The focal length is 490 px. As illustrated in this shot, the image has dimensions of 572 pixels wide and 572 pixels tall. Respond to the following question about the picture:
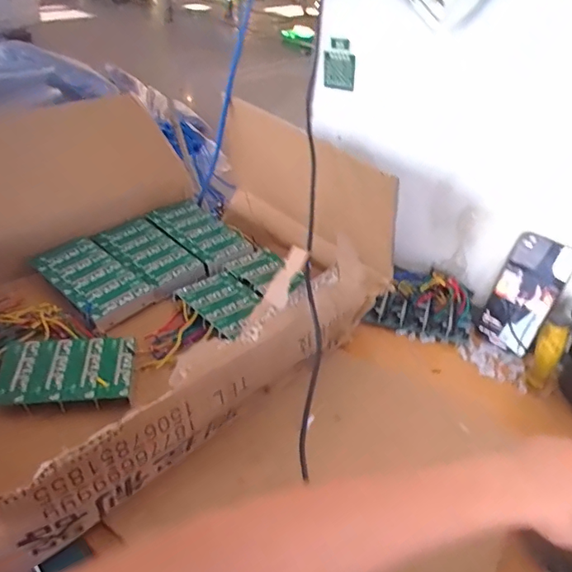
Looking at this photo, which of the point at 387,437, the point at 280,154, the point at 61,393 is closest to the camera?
the point at 61,393

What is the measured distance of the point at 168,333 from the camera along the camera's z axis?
58.6 centimetres

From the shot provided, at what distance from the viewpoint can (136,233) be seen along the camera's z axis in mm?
716

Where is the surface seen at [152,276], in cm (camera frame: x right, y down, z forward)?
(-17.5, -1.2, 64.6)

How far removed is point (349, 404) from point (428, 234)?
333 millimetres

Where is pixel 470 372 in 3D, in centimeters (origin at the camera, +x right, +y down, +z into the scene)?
(24.5, 11.5, 64.4)

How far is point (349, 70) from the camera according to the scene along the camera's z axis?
30.29 inches

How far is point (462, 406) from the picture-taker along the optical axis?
0.587m

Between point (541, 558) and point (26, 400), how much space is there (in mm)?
505

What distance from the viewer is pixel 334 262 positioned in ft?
1.787

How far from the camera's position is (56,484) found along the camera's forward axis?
384 mm

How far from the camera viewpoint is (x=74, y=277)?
634mm

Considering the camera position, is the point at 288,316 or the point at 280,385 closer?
the point at 288,316

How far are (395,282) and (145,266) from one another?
36.6 cm

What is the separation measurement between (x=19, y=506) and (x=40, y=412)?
0.416 ft

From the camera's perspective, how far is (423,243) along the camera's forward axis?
0.783 m

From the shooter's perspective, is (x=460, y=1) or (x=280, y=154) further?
(x=280, y=154)

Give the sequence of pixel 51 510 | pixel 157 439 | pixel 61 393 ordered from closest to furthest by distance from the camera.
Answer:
pixel 51 510
pixel 157 439
pixel 61 393

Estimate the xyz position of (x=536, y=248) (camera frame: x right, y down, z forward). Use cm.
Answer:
(34.0, -5.0, 65.1)

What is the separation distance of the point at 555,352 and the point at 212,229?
50.1 centimetres

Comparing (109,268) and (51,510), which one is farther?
(109,268)

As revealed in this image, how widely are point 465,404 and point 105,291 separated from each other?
0.464 meters

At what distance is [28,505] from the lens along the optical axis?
1.234 feet
